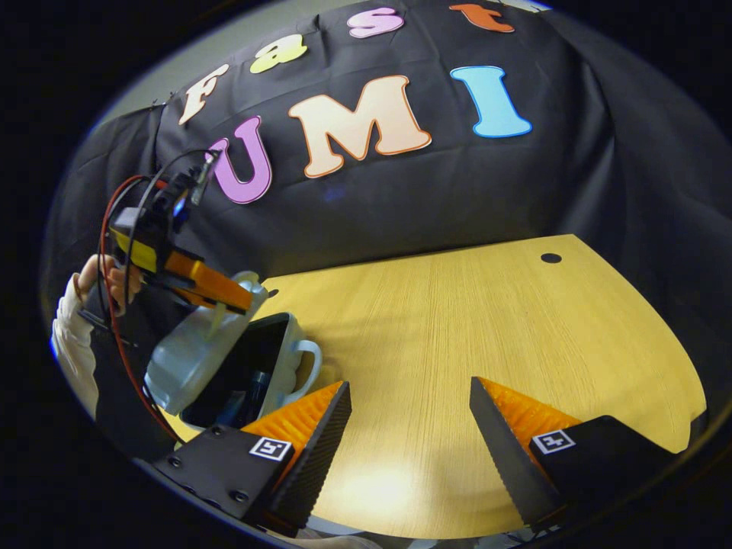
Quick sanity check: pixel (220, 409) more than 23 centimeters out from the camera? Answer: Yes.
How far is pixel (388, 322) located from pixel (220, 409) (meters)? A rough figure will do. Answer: It's about 0.42 meters.
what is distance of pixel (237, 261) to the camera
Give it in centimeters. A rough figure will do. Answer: That's 94 centimeters.
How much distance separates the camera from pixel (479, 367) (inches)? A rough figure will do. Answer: I'd estimate 12 inches.
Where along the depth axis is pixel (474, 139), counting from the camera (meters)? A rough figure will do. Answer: Estimated at 0.53 meters.
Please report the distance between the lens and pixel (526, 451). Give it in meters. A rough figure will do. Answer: Approximately 0.05 meters.
